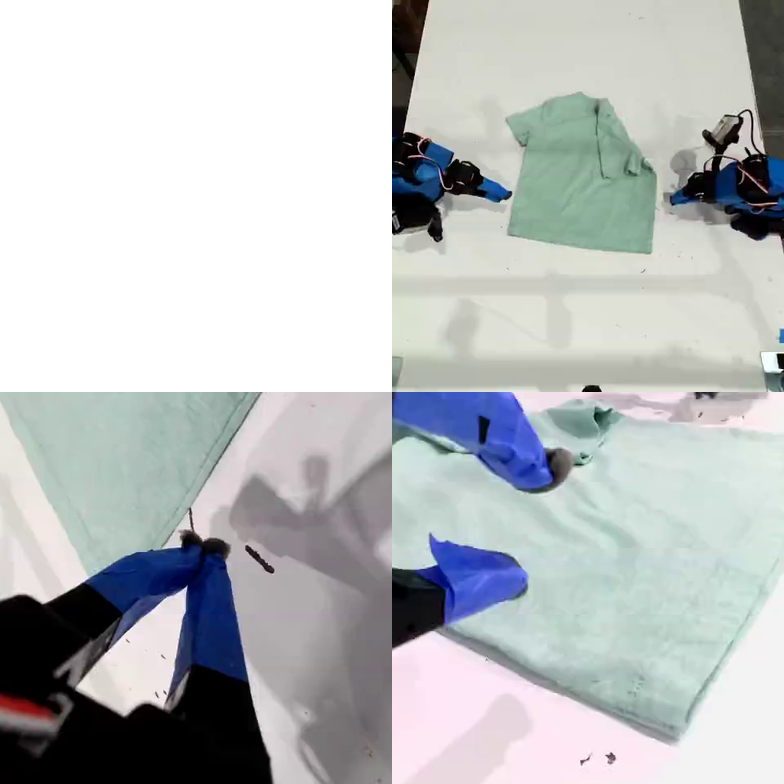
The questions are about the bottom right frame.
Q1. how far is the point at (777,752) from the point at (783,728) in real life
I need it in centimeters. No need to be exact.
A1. 1 cm

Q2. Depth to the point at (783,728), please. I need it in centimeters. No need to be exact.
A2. 16 cm

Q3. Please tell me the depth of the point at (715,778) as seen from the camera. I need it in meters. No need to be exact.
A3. 0.14 m

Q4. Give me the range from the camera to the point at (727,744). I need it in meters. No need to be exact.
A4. 0.15 m

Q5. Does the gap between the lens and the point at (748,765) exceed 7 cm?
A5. Yes

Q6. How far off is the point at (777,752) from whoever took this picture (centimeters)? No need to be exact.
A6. 15 cm

